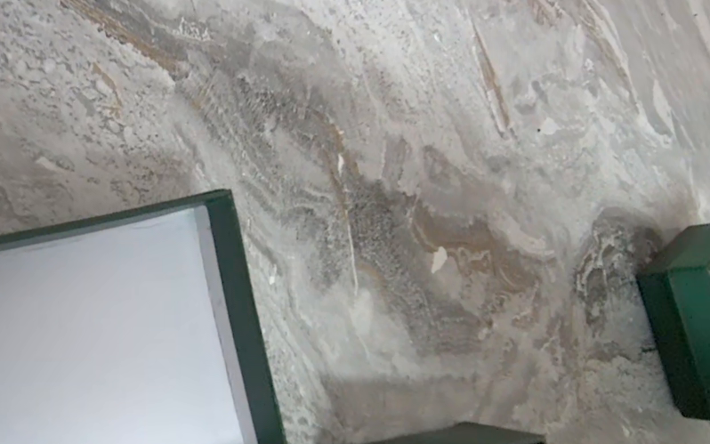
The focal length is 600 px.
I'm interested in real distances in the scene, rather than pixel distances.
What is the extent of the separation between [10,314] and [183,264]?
53 mm

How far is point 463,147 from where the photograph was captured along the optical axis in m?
0.29

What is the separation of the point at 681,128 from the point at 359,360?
0.33 metres

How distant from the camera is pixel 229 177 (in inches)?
7.59

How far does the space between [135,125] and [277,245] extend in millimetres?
61

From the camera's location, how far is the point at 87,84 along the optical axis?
160 millimetres

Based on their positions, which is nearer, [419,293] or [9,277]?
[9,277]

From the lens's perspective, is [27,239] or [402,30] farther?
[402,30]

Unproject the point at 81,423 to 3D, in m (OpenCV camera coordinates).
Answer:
(-0.072, 0.051, 0.146)

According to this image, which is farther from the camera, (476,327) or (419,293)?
(476,327)

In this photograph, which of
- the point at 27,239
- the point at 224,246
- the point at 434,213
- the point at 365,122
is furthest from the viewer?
the point at 434,213

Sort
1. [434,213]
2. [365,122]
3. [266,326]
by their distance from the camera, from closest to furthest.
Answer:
[266,326]
[365,122]
[434,213]

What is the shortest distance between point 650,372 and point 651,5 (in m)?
0.22

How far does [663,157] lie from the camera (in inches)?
16.99

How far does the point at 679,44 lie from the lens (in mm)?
480

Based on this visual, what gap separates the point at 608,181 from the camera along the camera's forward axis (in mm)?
376

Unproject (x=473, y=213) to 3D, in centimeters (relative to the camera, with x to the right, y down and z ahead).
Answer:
(4.7, -0.3, 28.4)

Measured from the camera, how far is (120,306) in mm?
159

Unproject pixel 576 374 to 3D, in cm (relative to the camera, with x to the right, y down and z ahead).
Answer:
(9.9, 6.8, 32.4)

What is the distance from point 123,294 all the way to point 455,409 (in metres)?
0.15

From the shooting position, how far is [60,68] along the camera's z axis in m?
0.15

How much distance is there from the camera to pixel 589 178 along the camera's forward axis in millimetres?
362

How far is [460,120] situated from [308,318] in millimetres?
123
